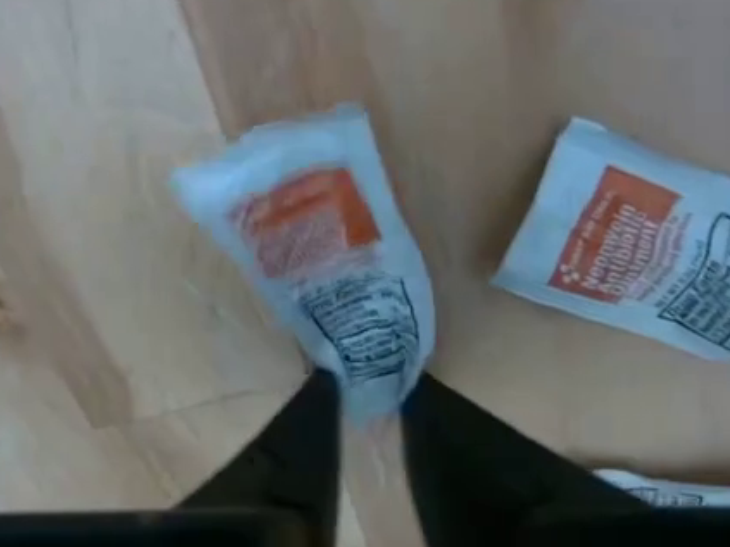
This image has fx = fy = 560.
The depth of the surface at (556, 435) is 4.4 inches.
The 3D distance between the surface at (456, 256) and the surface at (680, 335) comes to 1.7 inches.
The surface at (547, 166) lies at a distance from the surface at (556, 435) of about 2.1 inches.
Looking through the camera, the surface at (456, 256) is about 3.8 inches away.
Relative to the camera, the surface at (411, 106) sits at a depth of 3.4 inches.
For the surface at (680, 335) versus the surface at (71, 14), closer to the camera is the surface at (71, 14).
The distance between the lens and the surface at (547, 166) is 3.6 inches.
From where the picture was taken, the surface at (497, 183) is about 3.6 inches away.
